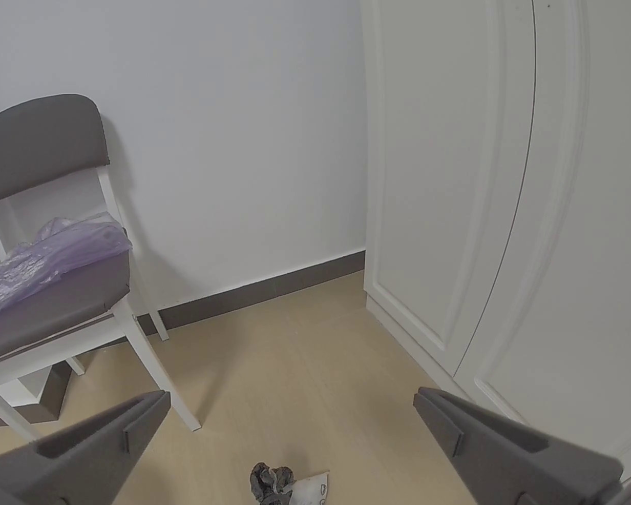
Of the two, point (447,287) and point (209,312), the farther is point (209,312).
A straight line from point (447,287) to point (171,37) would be 876 mm long.
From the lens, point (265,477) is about 325 mm away.
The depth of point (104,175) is 530 mm.
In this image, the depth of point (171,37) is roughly 496 mm.
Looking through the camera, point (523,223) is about 336 mm away.
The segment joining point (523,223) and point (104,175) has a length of 867 mm.
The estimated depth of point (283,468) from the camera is 365 mm.
